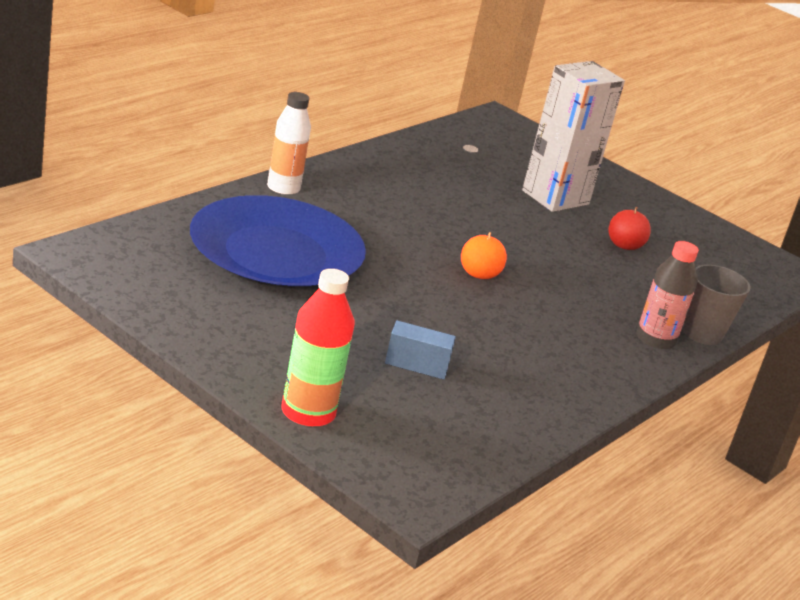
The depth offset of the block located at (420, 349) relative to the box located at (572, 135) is -1.3 feet.
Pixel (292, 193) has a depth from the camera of 6.7 feet.
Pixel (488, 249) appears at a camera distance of 6.2 feet.
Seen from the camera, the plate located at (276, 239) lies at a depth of 6.2 feet.
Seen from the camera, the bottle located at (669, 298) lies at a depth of 6.0 feet.
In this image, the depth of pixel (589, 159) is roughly 7.0 feet.
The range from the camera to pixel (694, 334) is 6.2 feet.
